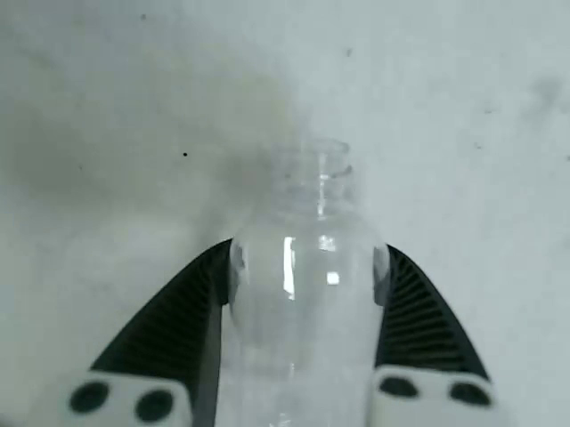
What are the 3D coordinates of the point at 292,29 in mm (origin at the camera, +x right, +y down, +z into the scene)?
(0, -57, 125)

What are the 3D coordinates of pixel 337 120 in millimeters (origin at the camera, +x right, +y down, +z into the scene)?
(15, -31, 134)

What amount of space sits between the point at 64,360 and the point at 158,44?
12.5cm

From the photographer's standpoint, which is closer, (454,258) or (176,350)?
(176,350)

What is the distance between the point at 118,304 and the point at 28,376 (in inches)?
2.03

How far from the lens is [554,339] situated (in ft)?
0.553

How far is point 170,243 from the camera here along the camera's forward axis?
145mm

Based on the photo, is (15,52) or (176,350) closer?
(176,350)

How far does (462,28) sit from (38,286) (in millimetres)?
171

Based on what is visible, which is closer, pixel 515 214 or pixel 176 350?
pixel 176 350

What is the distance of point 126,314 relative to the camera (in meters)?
0.154

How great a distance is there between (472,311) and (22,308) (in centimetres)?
17.3

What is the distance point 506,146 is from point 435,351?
86 millimetres

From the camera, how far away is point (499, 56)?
13.0cm

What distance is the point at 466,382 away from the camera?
7.7cm

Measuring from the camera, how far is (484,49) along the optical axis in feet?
0.423

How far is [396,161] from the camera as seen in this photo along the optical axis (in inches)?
5.49

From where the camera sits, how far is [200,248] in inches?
5.77

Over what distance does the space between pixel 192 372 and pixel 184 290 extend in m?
0.030

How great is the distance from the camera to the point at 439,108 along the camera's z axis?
0.441 feet

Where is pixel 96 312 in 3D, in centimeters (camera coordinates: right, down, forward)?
(-7.4, 3.7, 15.2)
